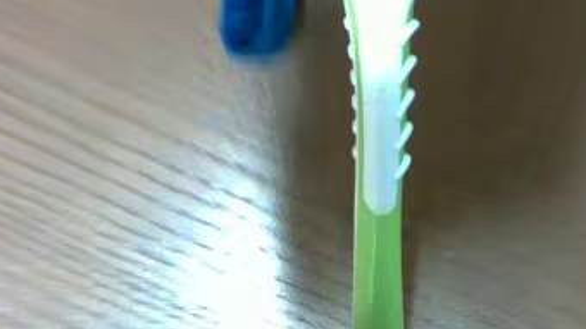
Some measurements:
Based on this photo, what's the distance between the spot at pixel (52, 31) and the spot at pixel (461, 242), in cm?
~9.3 centimeters
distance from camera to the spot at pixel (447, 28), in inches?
~4.1 inches
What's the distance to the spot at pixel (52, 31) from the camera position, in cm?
~11.8 centimeters
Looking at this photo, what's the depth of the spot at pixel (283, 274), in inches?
~4.7 inches
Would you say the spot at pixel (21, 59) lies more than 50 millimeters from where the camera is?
yep
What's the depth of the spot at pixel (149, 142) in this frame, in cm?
~12.0 centimeters
